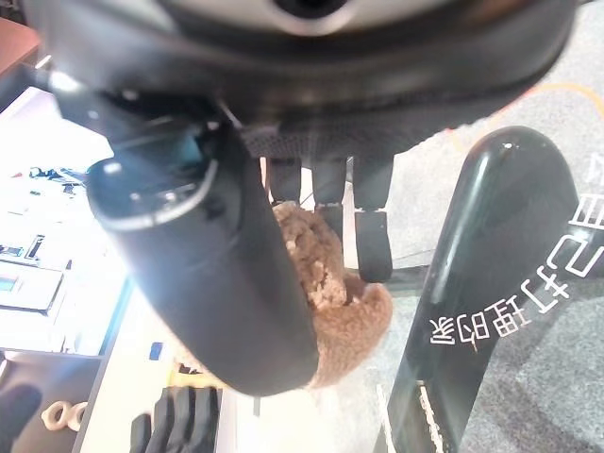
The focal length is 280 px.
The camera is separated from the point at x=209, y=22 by 3.8 cm.
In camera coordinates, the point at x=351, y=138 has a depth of 6.2 cm.
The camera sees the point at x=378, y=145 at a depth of 6.7 cm.
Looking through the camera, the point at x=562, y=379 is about 18.4 cm away.
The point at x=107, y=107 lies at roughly 4.6 cm from the camera.
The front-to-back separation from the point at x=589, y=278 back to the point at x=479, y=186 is 8.2 cm.
